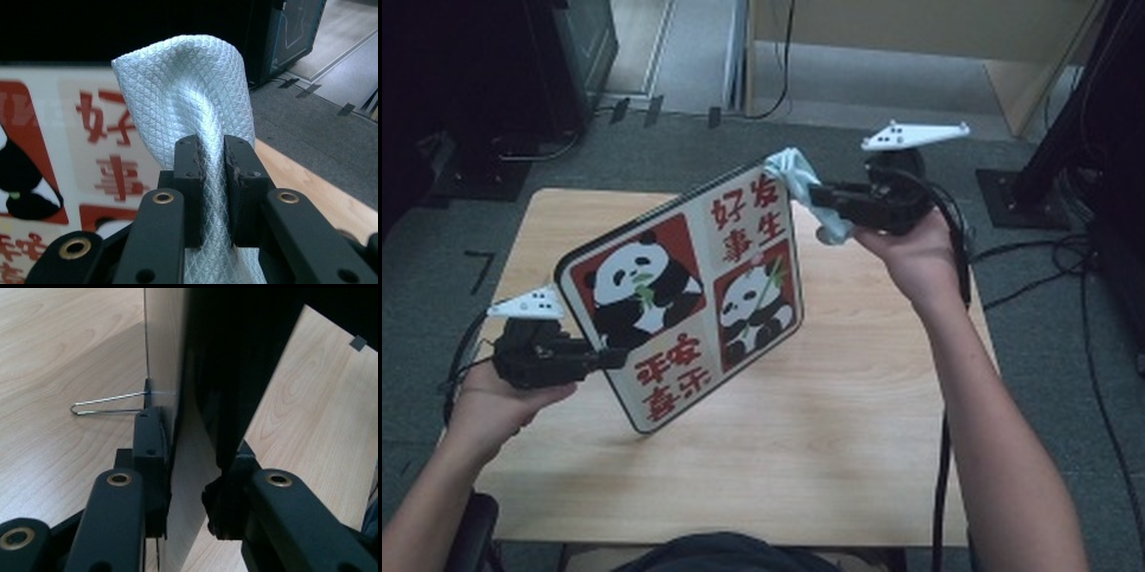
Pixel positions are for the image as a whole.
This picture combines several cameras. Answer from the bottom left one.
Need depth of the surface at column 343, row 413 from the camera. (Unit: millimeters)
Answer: The camera is 420 millimeters from the surface at column 343, row 413.
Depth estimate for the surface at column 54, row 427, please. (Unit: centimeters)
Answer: Its depth is about 24.9 centimeters.
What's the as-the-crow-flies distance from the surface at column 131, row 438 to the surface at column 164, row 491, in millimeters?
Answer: Around 195 millimeters.
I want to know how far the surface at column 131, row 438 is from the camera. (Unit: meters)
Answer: 0.274 meters.
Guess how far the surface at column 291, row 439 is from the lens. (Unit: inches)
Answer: The camera is 14.0 inches from the surface at column 291, row 439.
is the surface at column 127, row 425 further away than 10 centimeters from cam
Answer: yes
